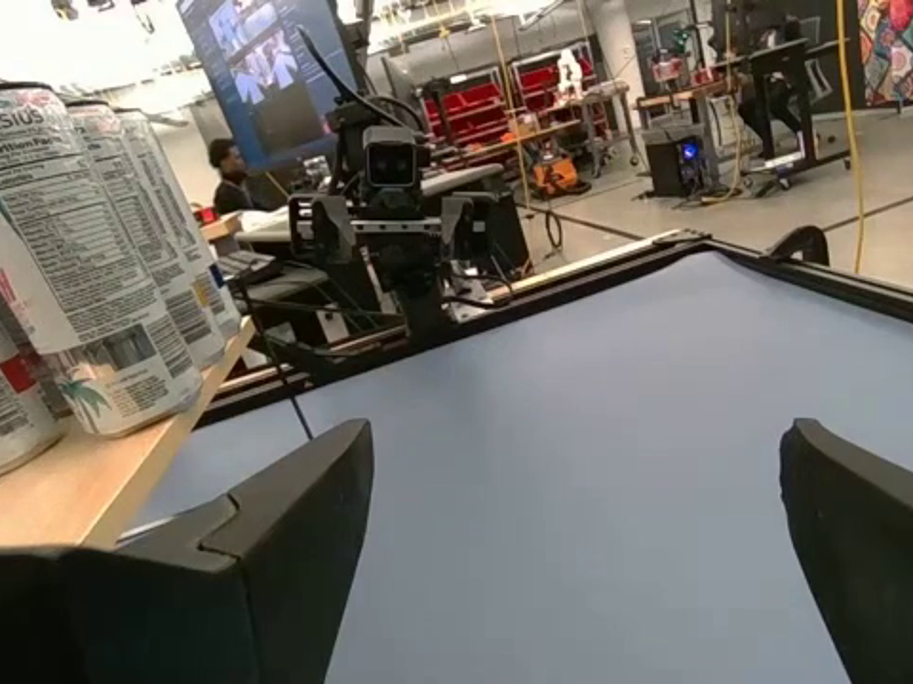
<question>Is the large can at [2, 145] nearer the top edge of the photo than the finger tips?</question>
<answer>Yes.</answer>
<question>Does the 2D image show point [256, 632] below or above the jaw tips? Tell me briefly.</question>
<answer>Point [256, 632] appears below the jaw tips in the 2D image.</answer>
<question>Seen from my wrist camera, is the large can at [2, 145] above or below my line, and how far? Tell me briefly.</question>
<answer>Nudge it 45 mm up.</answer>
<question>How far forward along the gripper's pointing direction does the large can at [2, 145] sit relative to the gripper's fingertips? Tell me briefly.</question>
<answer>162 mm.</answer>
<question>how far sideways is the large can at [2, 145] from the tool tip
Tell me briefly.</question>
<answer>From here, 220 mm to the left.</answer>
